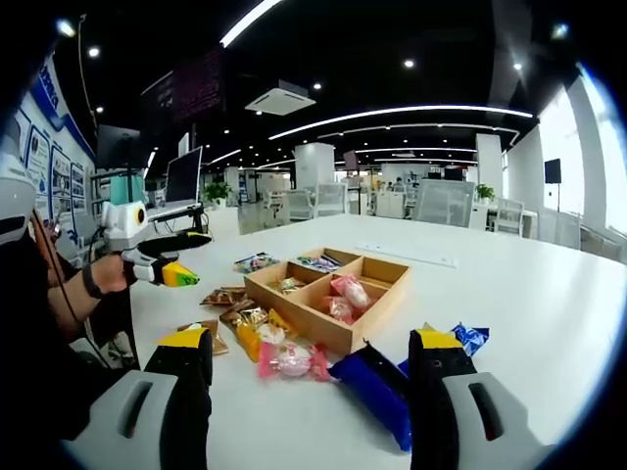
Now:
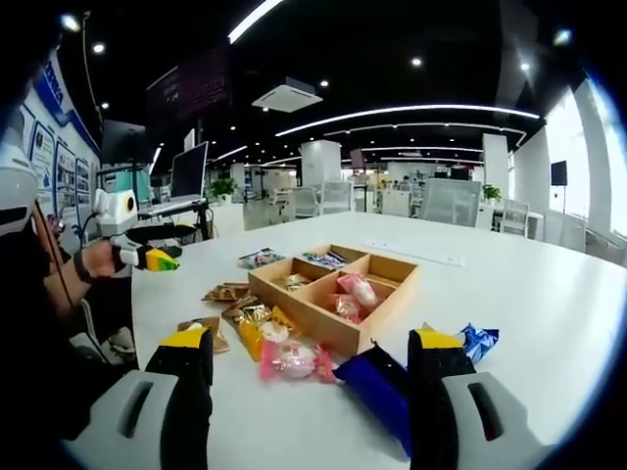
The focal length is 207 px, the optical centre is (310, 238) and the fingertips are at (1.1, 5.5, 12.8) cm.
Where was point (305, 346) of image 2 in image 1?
[300, 346]
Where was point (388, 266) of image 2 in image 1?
[381, 268]
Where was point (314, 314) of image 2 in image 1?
[309, 316]
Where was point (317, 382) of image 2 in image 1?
[313, 380]
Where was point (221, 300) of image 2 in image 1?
[219, 303]
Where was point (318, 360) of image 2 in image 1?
[314, 360]
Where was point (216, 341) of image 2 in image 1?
[214, 342]
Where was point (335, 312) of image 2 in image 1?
[329, 314]
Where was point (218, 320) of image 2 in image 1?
[217, 323]
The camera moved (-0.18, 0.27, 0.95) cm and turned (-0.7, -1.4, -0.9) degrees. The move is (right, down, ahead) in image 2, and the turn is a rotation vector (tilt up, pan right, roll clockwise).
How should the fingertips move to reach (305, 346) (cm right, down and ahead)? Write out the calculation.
In image 1: (300, 346)
Lens distortion: small
Without the rotation = (300, 346) rotated by (0.7, 1.4, 0.9) degrees = (303, 343)
Disparity in y = 343 - 346 = -3 px, too small to triangulate
Depth by eye ≈ 19.5 cm
Right of the camera ≈ -0.6 cm
Down from the camera ≈ 11.3 cm
Offset = (right, down, depth) - fingertips = (-0.6, 11.3, 19.5) - (1.1, 5.5, 12.8) = (-1.7, 5.8, 6.7) cm
Between the fingers? no
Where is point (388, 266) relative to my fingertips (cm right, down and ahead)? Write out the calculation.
In image 1: (381, 268)
Lens distortion: small
Without the rotation = (381, 268) rotated by (0.7, 1.4, 0.9) degrees = (386, 267)
Disparity in x = 386 - 388 = -2 px, too small to triangulate
Depth by eye ≈ 35.0 cm
Right of the camera ≈ 13.9 cm
Down from the camera ≈ 5.1 cm
Offset = (right, down, depth) - fingertips = (13.9, 5.1, 35.0) - (1.1, 5.5, 12.8) = (12.8, -0.4, 22.2) cm
Between the fingers? no
